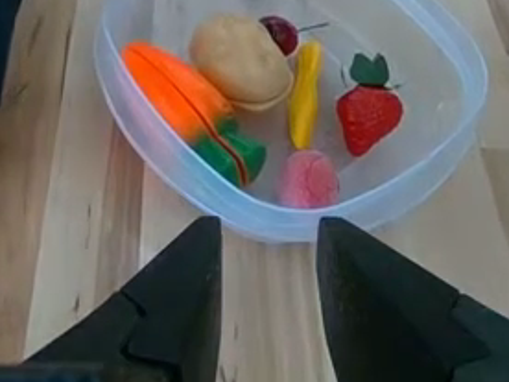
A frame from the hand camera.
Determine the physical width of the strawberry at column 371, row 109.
Around 1.2 inches across.
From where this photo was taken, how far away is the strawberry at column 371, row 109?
11.7 inches or so.
